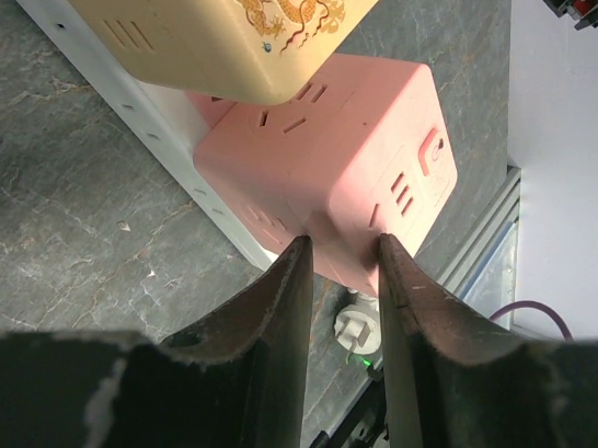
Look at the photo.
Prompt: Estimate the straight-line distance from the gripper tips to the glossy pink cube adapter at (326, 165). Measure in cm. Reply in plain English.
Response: Straight-line range from the fingertips to the glossy pink cube adapter at (326, 165): 3 cm.

